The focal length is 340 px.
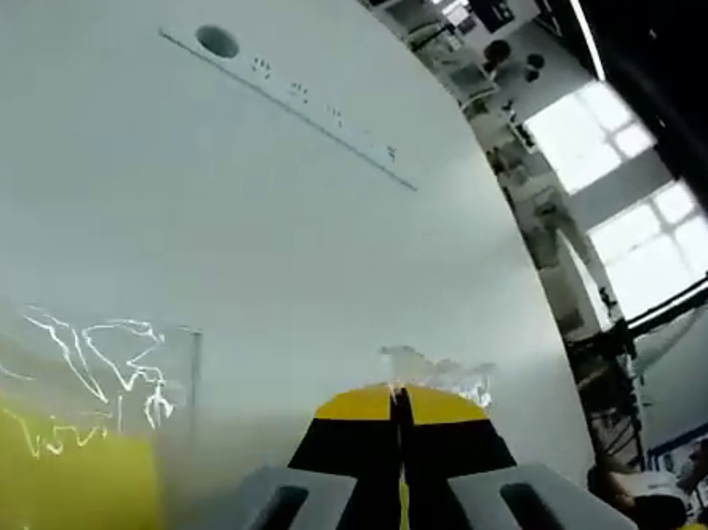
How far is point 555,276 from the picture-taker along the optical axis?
103.91 inches

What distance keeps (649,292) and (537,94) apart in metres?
3.704

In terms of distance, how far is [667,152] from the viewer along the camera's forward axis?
3045 millimetres

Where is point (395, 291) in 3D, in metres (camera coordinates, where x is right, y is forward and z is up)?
(0.030, 0.247, -0.019)

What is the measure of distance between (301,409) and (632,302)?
15.579 feet

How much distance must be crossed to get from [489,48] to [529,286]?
8.487 ft

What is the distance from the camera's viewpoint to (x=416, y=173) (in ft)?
1.253

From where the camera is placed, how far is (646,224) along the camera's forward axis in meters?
3.250

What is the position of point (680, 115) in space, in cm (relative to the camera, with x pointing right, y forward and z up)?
(392.3, 234.7, 171.8)

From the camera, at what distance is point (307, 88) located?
0.927ft

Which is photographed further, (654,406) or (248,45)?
(654,406)

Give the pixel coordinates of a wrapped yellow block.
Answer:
[35, 482]

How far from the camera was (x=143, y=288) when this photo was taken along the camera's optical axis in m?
0.119

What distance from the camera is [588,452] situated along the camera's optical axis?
0.443 metres

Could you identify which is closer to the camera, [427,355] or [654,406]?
[427,355]

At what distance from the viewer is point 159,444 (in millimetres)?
97

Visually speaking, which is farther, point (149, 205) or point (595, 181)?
point (595, 181)

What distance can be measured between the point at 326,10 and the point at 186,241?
492 millimetres
